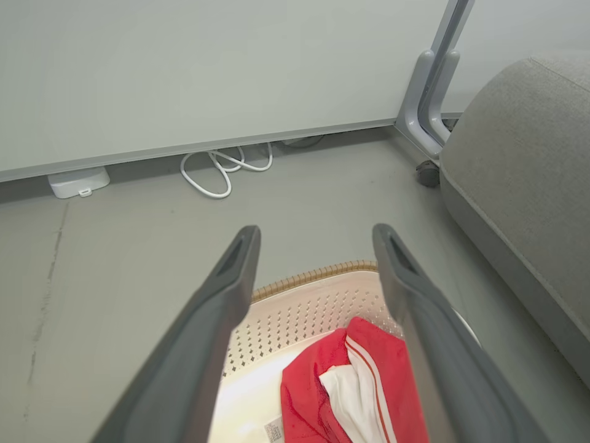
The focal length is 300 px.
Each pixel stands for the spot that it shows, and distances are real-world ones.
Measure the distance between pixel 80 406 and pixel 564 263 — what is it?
62.0 centimetres

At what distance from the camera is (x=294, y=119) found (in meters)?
0.624

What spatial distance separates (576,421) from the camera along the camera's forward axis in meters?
0.370

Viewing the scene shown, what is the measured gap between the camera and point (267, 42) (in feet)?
1.616

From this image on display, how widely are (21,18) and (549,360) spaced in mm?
873

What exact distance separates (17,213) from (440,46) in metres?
0.884

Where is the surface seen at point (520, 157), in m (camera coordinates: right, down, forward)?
(0.312, -0.089, 0.380)

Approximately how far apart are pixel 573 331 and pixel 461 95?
2.057ft

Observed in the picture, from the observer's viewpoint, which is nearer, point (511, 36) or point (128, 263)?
point (128, 263)

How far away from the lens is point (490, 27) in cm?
60.7

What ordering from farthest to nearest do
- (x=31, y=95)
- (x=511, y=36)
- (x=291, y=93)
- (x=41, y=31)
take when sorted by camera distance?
1. (x=511, y=36)
2. (x=291, y=93)
3. (x=31, y=95)
4. (x=41, y=31)

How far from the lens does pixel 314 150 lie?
0.738 meters

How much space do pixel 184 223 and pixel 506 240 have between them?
1.766 feet

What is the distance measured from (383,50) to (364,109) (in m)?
0.131

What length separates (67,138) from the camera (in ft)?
1.657

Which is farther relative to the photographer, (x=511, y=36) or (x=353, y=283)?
(x=511, y=36)

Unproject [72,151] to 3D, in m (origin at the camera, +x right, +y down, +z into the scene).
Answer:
(-0.369, -0.117, 0.524)

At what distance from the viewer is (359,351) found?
1.263ft

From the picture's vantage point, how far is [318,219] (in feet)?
1.950

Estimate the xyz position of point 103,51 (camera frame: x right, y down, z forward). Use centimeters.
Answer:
(-26.9, -23.9, 43.2)

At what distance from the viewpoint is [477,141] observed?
446mm

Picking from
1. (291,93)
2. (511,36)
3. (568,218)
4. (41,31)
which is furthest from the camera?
(511,36)

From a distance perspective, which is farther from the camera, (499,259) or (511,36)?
(511,36)
